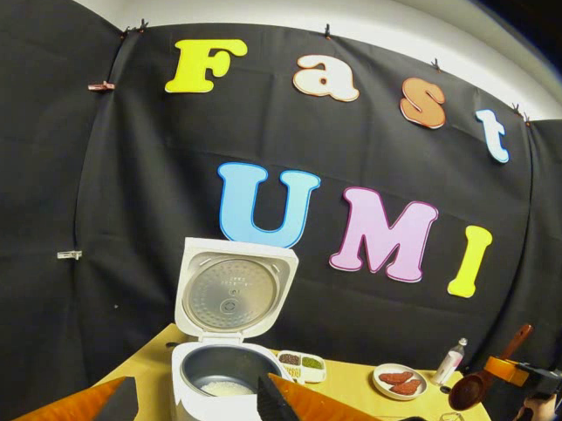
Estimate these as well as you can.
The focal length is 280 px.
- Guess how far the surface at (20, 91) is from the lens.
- 481 mm.
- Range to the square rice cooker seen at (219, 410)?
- 299 mm.
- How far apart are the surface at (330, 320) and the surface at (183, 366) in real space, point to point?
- 584 mm.
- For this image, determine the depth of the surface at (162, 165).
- 877 mm.
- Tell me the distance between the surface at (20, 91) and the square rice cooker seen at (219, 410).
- 1027 mm.
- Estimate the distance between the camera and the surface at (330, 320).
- 888 mm.
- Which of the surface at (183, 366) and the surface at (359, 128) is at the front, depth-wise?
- The surface at (183, 366).
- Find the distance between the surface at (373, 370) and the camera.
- 788 mm.
